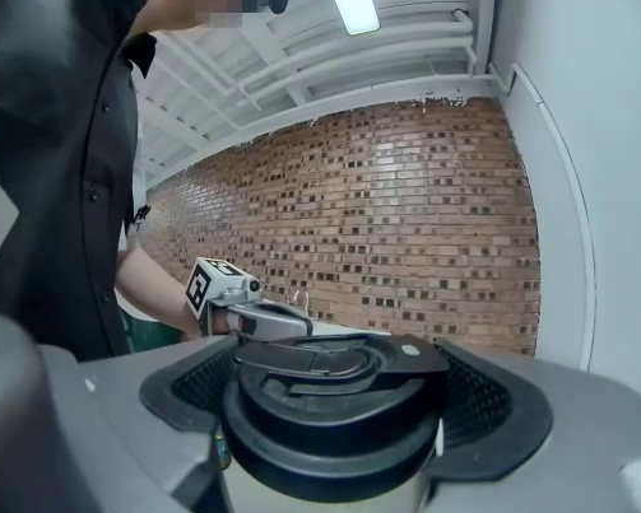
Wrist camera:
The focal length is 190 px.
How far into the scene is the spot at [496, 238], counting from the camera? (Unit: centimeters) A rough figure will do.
78 cm
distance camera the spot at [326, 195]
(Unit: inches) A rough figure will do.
50 in
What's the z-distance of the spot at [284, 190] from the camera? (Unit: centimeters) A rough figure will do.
144 cm
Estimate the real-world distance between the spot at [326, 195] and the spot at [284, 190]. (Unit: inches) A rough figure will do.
15 in
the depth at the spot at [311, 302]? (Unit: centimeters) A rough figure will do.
120 cm
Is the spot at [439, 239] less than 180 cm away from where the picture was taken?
yes
